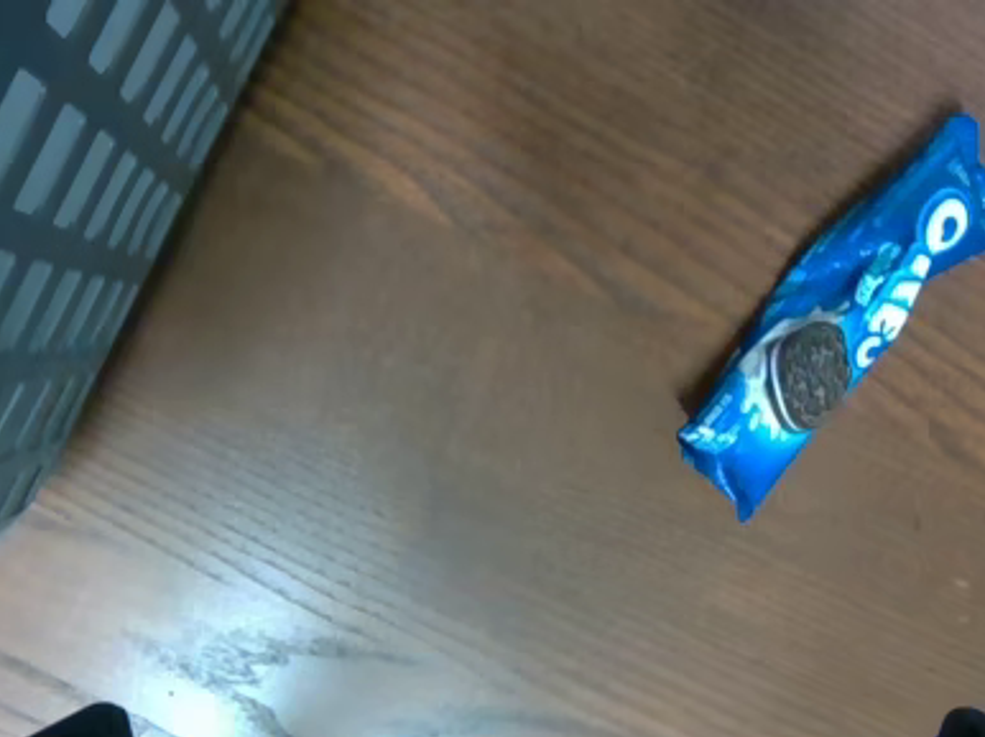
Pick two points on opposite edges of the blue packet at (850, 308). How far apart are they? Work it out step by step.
Real span ~ 17.6 cm
Edge pixels: (699, 468), (983, 168)
Apparent span = sqrt((983 - 699)**2 + (468 - 168)**2) = 413 px
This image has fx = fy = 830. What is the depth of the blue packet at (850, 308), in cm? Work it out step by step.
Distance from the camera = focal length * real span / apparent span = 830 * 17.6 / 413 = 35.4 cm
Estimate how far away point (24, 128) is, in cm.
16.8
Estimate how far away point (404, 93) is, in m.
0.35
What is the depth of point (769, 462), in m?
0.36
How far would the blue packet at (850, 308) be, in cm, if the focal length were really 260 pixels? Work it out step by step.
Distance from the camera = focal length * real span / apparent span = 260 * 17.6 / 413 = 11.1 cm
